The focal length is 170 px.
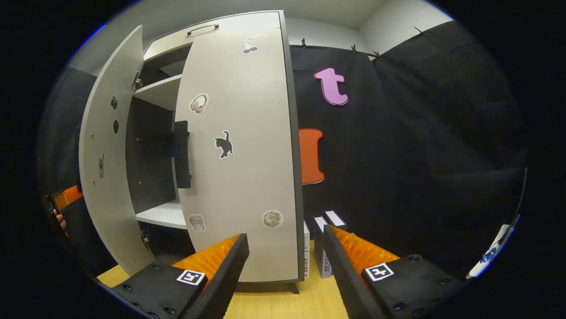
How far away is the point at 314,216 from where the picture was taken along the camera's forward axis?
85.4 cm

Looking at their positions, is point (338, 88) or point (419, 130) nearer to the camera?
point (419, 130)

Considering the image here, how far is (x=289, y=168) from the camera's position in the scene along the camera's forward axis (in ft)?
1.060

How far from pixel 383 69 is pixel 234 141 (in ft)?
3.916

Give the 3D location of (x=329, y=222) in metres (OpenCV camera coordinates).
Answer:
(0.159, 0.244, 0.514)

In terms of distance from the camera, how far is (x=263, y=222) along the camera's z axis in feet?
1.036

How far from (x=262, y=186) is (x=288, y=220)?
99 millimetres

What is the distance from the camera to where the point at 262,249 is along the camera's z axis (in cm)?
31.6

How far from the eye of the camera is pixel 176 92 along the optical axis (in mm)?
427

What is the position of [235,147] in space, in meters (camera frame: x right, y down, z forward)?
(-0.090, -0.027, 0.308)

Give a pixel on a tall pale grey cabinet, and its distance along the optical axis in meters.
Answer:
(155,93), 0.384 meters

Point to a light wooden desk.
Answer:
(269, 313)

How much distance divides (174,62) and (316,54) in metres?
0.891

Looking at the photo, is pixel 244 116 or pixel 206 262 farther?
pixel 244 116

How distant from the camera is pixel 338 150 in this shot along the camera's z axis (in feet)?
2.833

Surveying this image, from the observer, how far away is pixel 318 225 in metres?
0.514

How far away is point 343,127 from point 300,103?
0.921 feet

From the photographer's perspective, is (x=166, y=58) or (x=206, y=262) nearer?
(x=206, y=262)

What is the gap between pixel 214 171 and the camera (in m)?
0.303
